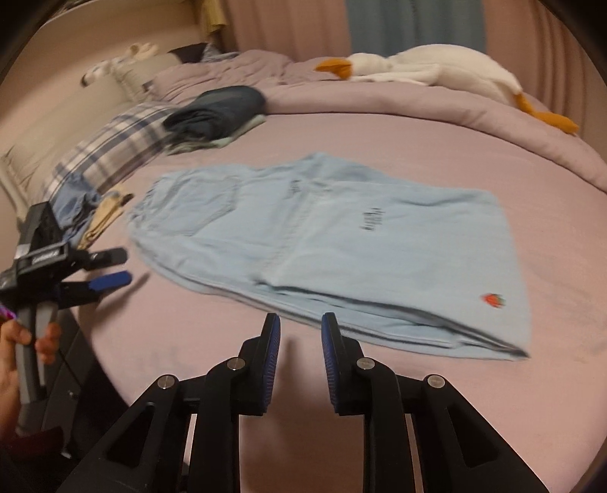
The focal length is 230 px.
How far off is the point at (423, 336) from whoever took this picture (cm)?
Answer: Approximately 12.8 centimetres
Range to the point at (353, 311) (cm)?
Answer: Approximately 15.2 centimetres
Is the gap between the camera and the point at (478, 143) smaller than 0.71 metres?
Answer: Yes
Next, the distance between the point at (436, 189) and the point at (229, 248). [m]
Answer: Approximately 0.224 metres
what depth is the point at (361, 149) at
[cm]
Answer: Approximately 33.2 centimetres
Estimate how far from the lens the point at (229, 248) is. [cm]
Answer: Approximately 21.5 centimetres
